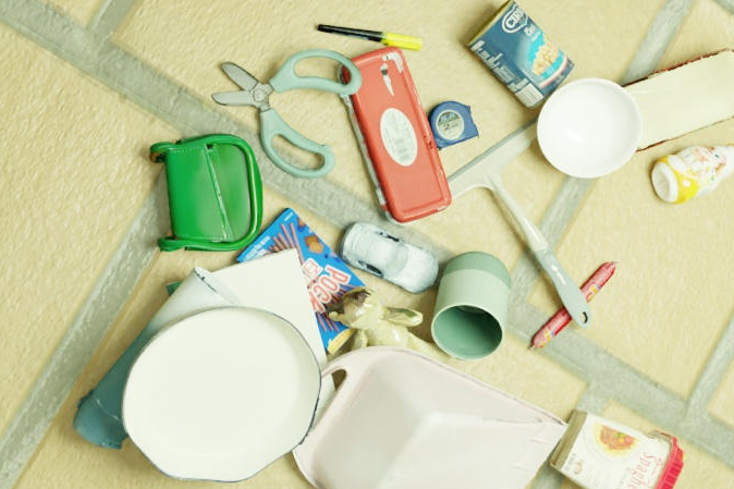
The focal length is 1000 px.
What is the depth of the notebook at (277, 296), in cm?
112.1
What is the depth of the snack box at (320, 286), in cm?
114.2
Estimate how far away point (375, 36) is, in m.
1.150
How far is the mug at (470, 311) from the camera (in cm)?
114.5
